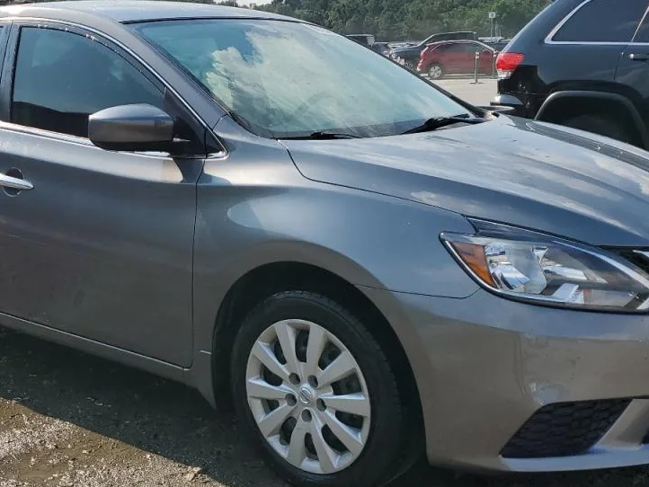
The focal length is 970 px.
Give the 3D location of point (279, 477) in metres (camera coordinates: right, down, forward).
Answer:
(-0.16, 0.84, 3.46)

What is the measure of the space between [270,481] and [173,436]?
567 millimetres

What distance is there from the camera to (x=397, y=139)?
3.62 m

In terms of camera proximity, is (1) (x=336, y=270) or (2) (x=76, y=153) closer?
(1) (x=336, y=270)

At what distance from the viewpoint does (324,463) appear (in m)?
3.22

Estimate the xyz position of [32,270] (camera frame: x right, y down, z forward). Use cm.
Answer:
(-121, 11, 397)

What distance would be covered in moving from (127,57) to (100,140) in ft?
1.68

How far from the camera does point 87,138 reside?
384cm

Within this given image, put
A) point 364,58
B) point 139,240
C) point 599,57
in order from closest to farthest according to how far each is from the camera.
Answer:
point 139,240 < point 364,58 < point 599,57

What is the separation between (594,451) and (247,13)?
256cm

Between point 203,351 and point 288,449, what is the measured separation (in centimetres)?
48

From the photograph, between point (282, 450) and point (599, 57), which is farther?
point (599, 57)

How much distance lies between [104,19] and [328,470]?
2073 millimetres

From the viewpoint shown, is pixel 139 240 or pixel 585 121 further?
pixel 585 121

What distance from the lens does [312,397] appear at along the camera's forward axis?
3.21 meters

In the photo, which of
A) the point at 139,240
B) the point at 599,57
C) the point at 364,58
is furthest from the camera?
the point at 599,57

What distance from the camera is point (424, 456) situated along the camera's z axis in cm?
354

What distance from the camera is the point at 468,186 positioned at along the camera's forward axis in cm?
310

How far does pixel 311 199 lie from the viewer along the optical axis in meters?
3.20

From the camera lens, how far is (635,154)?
13.2 feet

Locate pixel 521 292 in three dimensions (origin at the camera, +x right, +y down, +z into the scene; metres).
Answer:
(0.57, 0.14, 2.87)

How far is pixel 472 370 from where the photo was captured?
2.89 m

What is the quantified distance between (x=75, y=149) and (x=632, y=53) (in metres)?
5.19
